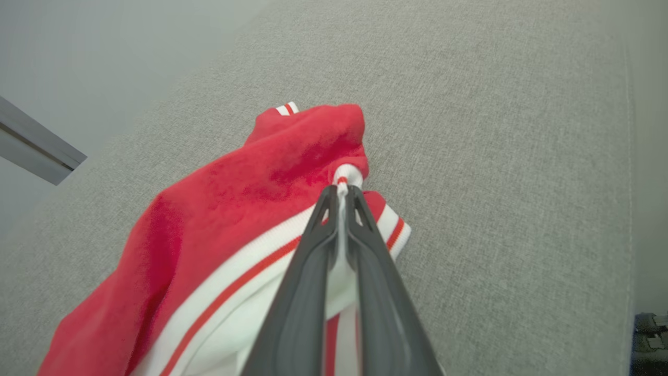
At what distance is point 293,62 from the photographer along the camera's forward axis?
0.277 metres

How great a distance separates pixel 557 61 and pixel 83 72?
28.16 inches

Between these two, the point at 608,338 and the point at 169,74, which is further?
the point at 169,74

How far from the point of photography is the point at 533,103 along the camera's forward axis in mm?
197

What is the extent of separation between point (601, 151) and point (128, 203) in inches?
14.31

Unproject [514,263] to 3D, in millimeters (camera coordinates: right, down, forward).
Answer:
(100, 48, 139)

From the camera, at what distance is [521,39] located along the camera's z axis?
0.787 feet

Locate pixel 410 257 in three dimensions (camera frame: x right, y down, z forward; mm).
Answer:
(44, 46, 145)

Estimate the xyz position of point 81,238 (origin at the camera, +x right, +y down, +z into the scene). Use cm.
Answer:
(-20.2, 4.9, 19.4)

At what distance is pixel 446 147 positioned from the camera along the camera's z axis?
0.597ft

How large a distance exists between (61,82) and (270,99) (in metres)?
0.481

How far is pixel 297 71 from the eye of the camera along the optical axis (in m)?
0.265

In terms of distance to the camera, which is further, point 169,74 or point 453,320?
point 169,74

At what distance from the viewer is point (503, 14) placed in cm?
26.7

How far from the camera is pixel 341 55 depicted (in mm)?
268

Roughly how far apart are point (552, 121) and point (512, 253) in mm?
116

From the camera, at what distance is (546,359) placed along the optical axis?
0.117 meters

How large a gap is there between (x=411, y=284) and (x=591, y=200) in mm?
131

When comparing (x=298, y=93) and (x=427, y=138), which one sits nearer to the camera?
(x=427, y=138)

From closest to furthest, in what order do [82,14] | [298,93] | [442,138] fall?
[442,138] → [298,93] → [82,14]

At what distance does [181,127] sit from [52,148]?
0.433 m

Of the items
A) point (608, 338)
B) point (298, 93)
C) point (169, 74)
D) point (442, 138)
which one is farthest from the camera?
point (169, 74)

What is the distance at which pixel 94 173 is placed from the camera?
0.244m
